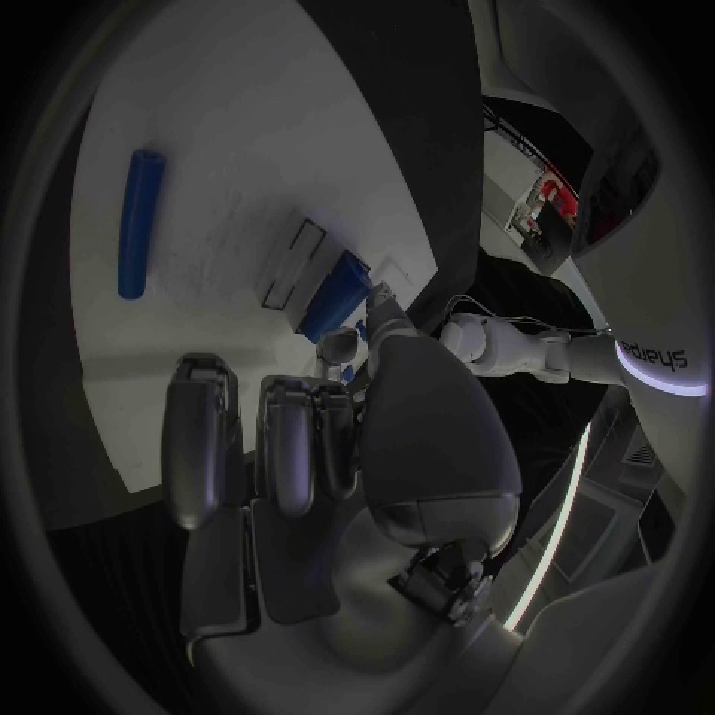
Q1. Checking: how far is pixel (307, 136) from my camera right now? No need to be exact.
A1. About 80 mm.

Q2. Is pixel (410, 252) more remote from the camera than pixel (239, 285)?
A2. Yes.

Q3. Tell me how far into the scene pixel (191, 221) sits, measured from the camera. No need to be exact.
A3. About 71 mm.

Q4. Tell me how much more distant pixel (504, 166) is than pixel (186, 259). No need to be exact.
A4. About 926 mm.

